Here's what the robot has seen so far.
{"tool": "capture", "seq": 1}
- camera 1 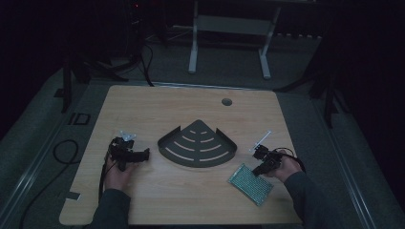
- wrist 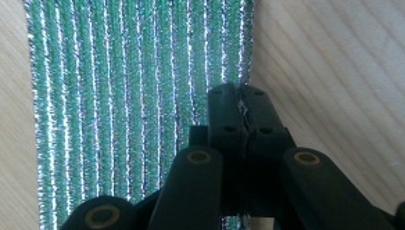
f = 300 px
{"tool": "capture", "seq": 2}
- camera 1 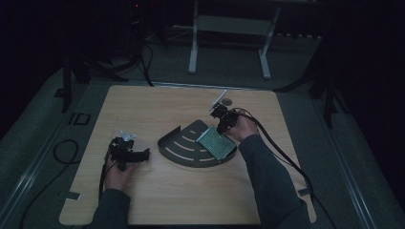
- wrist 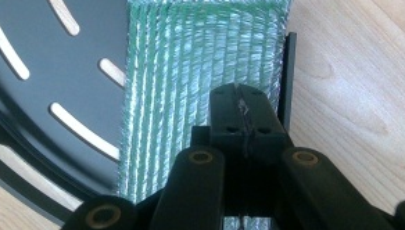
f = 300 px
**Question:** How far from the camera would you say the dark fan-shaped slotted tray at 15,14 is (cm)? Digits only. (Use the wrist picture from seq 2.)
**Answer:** 17.3

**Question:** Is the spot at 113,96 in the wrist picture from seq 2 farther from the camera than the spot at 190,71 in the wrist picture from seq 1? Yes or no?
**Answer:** yes

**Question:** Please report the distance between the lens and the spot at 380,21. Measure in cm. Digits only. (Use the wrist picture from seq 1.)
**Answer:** 10.8

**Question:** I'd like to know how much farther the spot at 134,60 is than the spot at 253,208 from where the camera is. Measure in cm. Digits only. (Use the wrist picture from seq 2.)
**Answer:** 5.8

